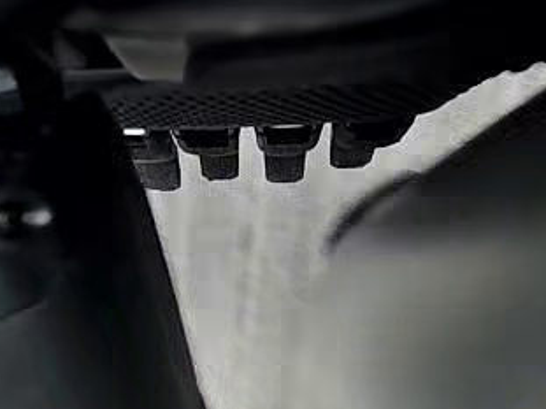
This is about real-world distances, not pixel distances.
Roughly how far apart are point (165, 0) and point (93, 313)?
0.099ft

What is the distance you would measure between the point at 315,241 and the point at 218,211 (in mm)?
144

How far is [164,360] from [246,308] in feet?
2.320

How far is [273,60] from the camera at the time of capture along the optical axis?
5.9cm

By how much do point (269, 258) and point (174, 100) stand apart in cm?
66.3

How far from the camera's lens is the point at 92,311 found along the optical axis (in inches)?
2.04

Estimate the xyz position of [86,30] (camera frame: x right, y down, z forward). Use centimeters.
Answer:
(-1.8, -1.6, 5.2)

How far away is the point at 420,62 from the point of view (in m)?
0.062

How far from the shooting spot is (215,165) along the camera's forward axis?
0.152 metres

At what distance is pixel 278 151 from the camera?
0.136 metres

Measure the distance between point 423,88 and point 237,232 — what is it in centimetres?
67.5

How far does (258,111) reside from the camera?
9.1 centimetres

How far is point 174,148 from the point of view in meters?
0.137

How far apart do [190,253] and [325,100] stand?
712 mm

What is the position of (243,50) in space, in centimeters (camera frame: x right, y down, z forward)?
(-0.3, -1.5, 5.6)

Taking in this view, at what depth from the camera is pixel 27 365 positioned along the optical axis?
4.8 cm

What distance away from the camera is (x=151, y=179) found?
0.469 feet

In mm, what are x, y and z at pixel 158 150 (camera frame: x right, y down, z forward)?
(-27, -13, 128)
